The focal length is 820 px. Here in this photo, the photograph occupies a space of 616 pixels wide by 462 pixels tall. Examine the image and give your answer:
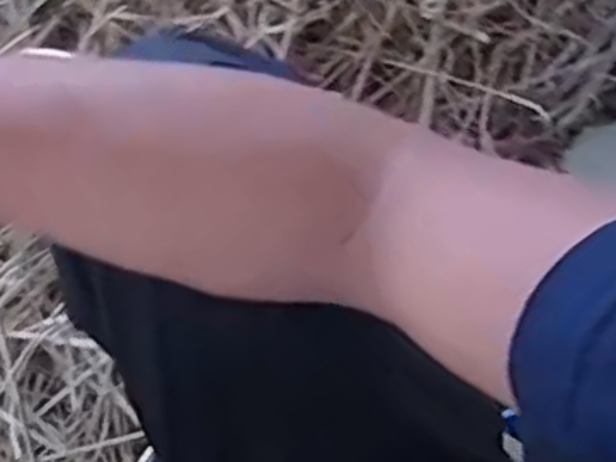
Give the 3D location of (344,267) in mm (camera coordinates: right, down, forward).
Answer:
(10, 11, 284)

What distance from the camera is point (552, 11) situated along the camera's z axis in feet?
2.48

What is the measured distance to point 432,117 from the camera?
2.374 ft

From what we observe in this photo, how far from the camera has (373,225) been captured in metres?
0.28

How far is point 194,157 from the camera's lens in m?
0.26

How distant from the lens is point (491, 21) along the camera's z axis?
2.468ft

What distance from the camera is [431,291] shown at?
285 mm

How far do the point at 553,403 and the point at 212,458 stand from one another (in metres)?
0.20

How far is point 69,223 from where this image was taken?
26.4cm

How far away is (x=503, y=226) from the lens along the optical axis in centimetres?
28.3

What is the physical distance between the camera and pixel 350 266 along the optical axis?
284 mm

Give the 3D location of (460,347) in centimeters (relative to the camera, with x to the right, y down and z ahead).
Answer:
(4.6, 3.6, 28.6)

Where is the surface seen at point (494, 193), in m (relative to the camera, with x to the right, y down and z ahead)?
(0.058, -0.014, 0.288)
